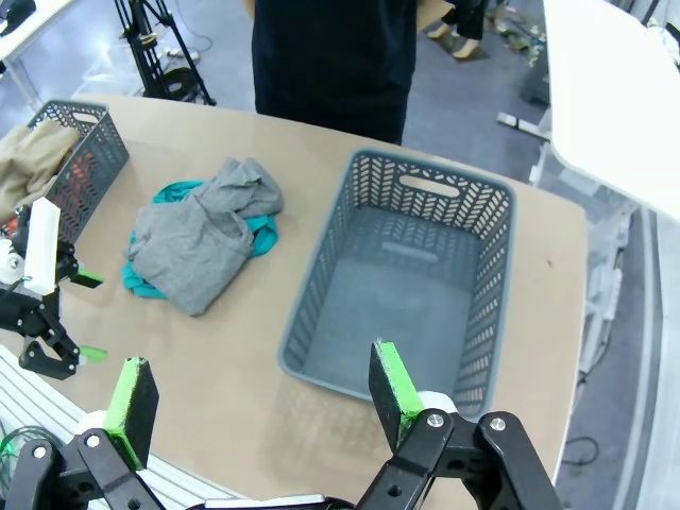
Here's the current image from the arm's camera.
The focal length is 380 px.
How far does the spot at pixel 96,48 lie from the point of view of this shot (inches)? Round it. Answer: The camera is 88 inches from the spot at pixel 96,48.
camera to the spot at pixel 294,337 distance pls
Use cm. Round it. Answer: Close to 40 centimetres.
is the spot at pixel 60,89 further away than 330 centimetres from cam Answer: nope
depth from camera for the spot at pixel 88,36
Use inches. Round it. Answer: Estimated at 92 inches.
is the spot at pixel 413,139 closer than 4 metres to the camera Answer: yep
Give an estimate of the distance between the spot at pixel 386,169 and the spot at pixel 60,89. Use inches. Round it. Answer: About 111 inches apart.
